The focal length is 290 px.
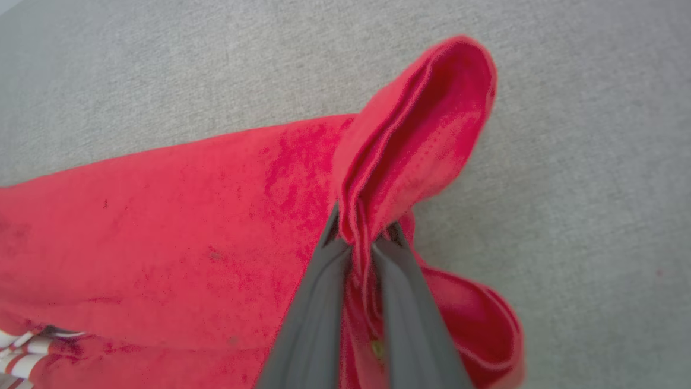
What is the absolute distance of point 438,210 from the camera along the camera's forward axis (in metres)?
0.139

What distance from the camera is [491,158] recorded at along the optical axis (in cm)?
13.6

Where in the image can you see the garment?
(407, 136)

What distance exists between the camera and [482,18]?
0.490 feet

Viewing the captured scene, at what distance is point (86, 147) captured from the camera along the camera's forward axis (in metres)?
0.198

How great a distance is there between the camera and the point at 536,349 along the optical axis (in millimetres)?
124

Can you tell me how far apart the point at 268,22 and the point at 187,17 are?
69 mm

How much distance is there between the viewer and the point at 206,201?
16.1 centimetres

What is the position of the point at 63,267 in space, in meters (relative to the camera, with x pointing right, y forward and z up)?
(-0.169, 0.174, -0.044)

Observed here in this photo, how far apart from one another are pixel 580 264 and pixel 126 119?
27.3 centimetres

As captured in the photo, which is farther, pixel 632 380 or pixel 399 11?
pixel 399 11

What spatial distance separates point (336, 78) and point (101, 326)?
7.67 inches

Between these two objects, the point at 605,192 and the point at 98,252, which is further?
the point at 98,252

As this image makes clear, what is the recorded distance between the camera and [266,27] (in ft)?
0.595

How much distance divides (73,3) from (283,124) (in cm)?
28.3

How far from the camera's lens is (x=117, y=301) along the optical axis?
168 millimetres

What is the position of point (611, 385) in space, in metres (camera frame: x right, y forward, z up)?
(0.115, 0.117, -0.083)
